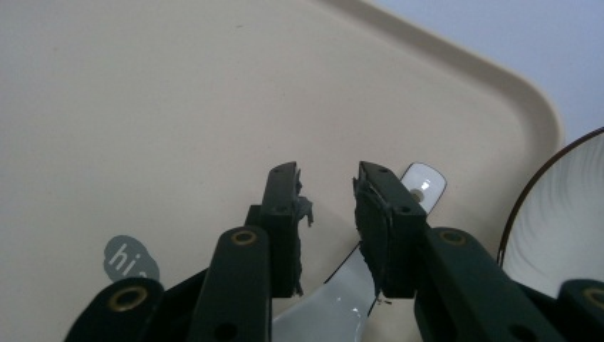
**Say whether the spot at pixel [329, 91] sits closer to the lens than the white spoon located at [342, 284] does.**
No

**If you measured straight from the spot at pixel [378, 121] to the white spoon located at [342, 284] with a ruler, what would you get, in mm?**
81 mm

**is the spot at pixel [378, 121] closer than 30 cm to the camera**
Yes

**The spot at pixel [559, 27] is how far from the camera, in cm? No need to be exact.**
18 cm

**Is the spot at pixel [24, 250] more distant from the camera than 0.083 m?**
Yes

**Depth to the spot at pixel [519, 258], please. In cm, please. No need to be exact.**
11 cm

